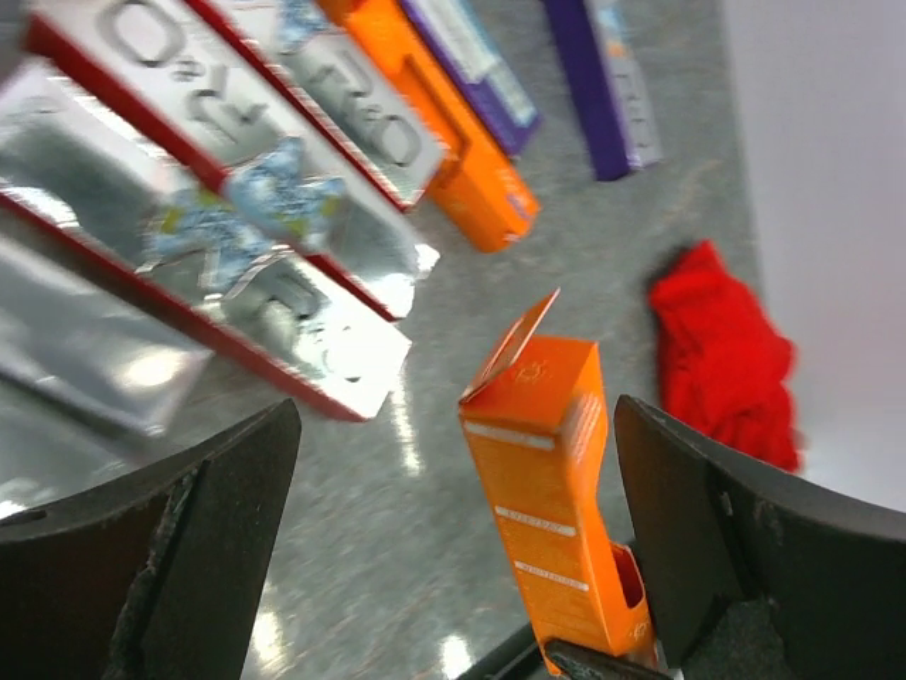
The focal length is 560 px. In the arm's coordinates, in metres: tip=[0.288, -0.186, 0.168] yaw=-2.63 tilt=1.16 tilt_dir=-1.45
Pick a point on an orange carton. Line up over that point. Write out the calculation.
Orange carton: at (532, 411)
Spot straight below the gripper: (277, 415)
Offset right in the picture ≈ 0.017 m
Offset up in the picture ≈ 0.000 m
Picture right, in the arm's axes = (cos(yaw), sin(yaw)) = (cos(-2.63), sin(-2.63)) = (-0.872, -0.490)
Picture up, in the arm's axes = (-sin(yaw), cos(yaw)) = (0.490, -0.872)
Move = offset right × picture right + offset up × picture up = 0.017 × (-0.872, -0.490) + 0.000 × (0.490, -0.872) = (-0.015, -0.008) m
Goal = tip + move = (0.288, -0.186) + (-0.015, -0.008) = (0.273, -0.194) m
Length of the move = √((-0.015)² + (-0.008)²) = 0.017 m
Lined up before moving (within 0.02 m)? 0.017 < 0.02, so yes
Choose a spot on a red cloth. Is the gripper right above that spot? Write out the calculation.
Red cloth: at (725, 360)
Spot straight below the gripper: (277, 415)
Offset right in the picture ≈ 0.422 m
Offset up in the picture ≈ 0.049 m
Picture right, in the arm's axes = (cos(yaw), sin(yaw)) = (cos(-2.63), sin(-2.63)) = (-0.872, -0.490)
Picture up, in the arm's axes = (-sin(yaw), cos(yaw)) = (0.490, -0.872)
Move = offset right × picture right + offset up × picture up = 0.422 × (-0.872, -0.490) + 0.049 × (0.490, -0.872) = (-0.344, -0.250) m
Goal = tip + move = (0.288, -0.186) + (-0.344, -0.250) = (-0.056, -0.436) m
Length of the move = √((-0.344)² + (-0.250)²) = 0.425 m
Lined up (within 0.02 m)? 0.425 ≥ 0.02, so no
